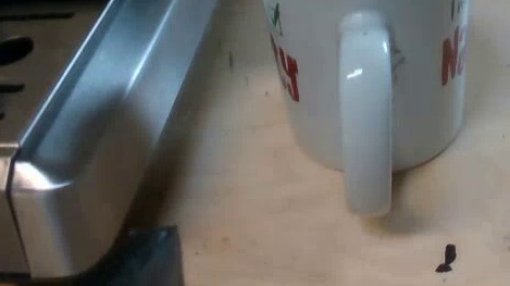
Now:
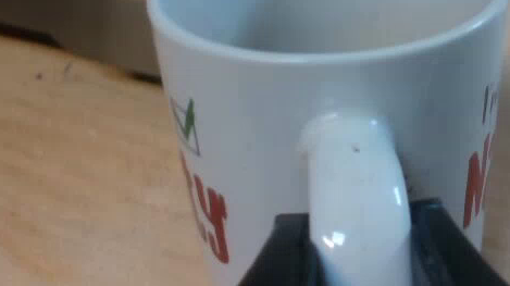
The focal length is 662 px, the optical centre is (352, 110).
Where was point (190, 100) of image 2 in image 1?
moved
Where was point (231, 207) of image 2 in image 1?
moved
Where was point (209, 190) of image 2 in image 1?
moved
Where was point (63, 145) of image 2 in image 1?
out of view
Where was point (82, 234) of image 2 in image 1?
out of view
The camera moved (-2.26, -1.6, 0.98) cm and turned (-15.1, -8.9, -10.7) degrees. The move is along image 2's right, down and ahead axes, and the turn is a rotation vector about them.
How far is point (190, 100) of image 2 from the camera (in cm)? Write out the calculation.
Same point in image 1: it moved, so can't triangulate
Estimated depth: about 14.1 cm
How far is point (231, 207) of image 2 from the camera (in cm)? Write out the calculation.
Same point in image 1: it moved, so can't triangulate
Estimated depth: about 15.1 cm
